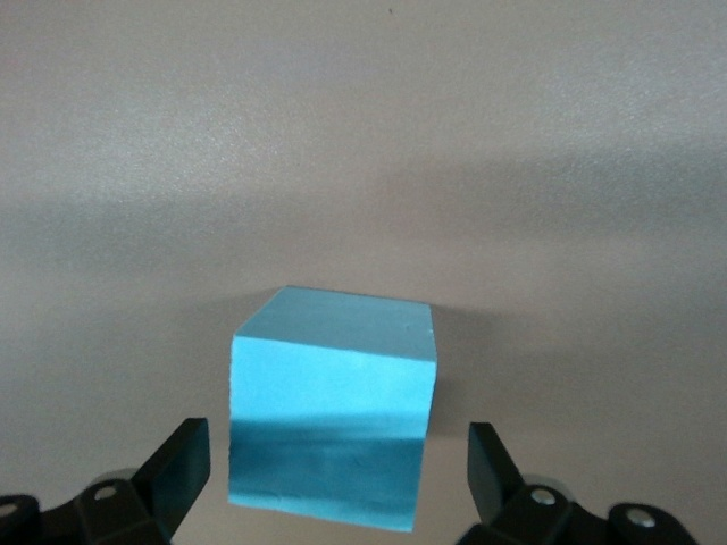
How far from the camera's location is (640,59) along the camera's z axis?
6.06 inches

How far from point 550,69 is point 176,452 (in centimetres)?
17.6

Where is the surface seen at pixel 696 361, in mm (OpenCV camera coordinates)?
(133, 34, 176)

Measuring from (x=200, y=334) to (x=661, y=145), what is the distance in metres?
0.198

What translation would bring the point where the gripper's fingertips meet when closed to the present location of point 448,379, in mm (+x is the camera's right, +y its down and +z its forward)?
(45, -19, 23)

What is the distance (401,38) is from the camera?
159 mm

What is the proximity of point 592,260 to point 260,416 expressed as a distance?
0.443ft

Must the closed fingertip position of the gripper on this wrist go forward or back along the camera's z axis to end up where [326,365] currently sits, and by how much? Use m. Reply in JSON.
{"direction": "back", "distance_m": 0.036}

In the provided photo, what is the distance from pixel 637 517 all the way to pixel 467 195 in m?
0.114

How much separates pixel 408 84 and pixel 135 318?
0.151 m

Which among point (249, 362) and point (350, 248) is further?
point (350, 248)

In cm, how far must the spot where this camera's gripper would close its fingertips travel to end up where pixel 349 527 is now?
7.4

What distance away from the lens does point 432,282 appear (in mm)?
178

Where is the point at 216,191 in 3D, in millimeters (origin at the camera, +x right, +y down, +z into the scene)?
(-61, -35, 178)

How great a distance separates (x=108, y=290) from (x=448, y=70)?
168mm

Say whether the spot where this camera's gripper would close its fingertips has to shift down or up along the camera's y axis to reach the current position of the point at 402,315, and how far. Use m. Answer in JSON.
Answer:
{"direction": "up", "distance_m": 0.048}

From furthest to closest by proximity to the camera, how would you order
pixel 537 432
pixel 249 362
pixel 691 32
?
pixel 537 432, pixel 691 32, pixel 249 362

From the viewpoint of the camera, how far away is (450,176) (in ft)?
0.553

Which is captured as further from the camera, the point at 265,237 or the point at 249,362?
the point at 265,237

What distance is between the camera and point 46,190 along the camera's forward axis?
0.184 m

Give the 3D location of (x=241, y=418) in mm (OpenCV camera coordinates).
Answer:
(-38, 43, 133)

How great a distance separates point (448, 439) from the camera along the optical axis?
194 mm

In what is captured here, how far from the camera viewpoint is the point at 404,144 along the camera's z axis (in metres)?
0.167

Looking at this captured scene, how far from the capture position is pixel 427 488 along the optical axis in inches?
7.90

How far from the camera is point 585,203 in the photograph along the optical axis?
6.54 inches

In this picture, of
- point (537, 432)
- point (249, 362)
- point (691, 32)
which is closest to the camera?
point (249, 362)
